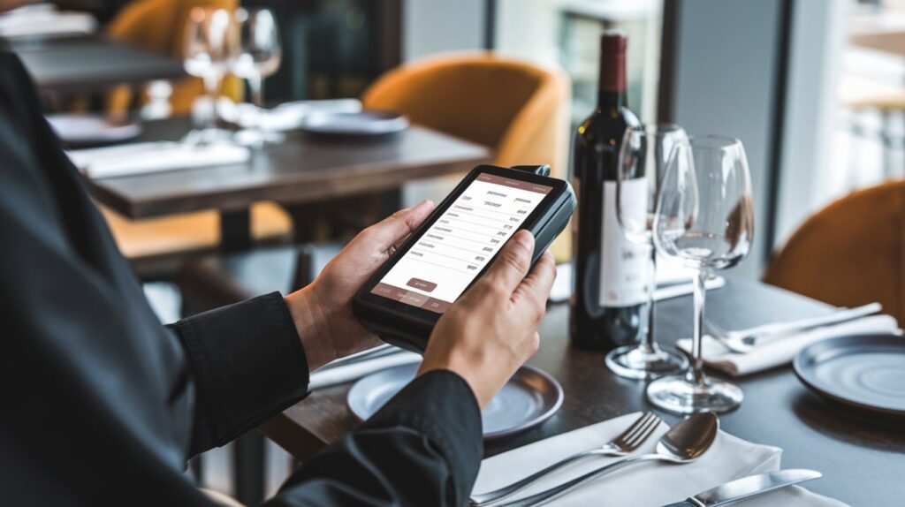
(1) What is the direct line distance between the wine glass at x=704, y=246 and the handheld pos device at x=460, y=248?
Solution: 0.22 meters
(2) What is the direct line distance between the gray plate at x=496, y=417 and the wine bottle at x=599, y=223?
Solution: 0.22 meters
(3) From the image, estimate how long the wine glass at x=704, y=246 really is.
Solution: 0.23 meters
(4) how long the gray plate at x=496, y=417 in real life
Solution: 0.18 meters
(5) need width of the wine glass at x=704, y=246
Solution: 0.07 meters
